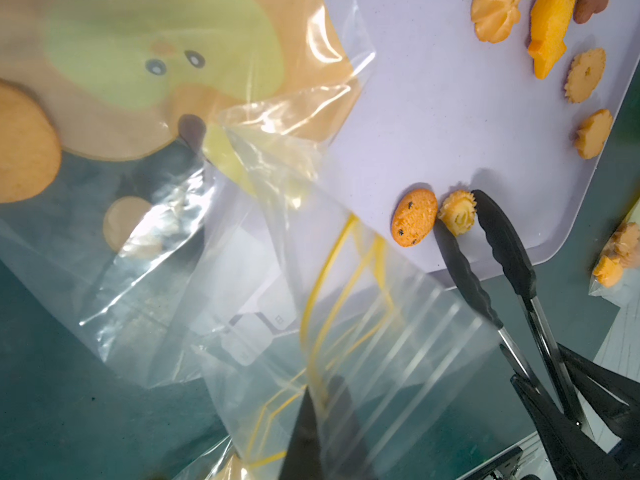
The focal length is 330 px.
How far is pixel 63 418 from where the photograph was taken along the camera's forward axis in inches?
7.50

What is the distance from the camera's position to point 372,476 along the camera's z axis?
66 millimetres

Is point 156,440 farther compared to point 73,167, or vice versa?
point 156,440

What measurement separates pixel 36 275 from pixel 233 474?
198 mm

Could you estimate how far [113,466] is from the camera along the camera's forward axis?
0.220 m

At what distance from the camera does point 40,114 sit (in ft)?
0.404

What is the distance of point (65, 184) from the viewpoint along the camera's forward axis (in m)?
0.142

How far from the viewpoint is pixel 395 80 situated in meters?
0.192

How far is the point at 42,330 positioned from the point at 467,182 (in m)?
0.280

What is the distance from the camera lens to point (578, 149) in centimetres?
31.6

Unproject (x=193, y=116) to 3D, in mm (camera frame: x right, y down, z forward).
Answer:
(-57, -53, 148)

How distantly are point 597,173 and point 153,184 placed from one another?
442mm

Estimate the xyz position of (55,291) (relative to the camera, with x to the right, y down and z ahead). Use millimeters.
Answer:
(-124, 22, 161)

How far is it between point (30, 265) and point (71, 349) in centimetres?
4.8

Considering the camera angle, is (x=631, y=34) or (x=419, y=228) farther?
(x=631, y=34)

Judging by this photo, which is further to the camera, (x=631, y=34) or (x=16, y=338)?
(x=631, y=34)

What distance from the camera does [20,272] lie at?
15.0cm

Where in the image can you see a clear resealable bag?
(367, 318)
